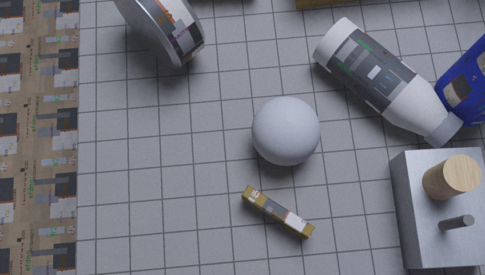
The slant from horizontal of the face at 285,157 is 65 degrees.
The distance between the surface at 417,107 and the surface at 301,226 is 129 millimeters.
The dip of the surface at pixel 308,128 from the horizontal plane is 36 degrees.
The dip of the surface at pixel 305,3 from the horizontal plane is 90 degrees.
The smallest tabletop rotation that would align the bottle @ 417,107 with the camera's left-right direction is 44 degrees.
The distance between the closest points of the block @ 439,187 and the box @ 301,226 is 70 millimeters.
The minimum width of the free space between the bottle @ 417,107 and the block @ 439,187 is 4 millimeters.
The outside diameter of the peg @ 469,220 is 7 millimeters.
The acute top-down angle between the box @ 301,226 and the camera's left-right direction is 32 degrees.
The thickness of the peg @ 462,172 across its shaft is 25 millimeters.
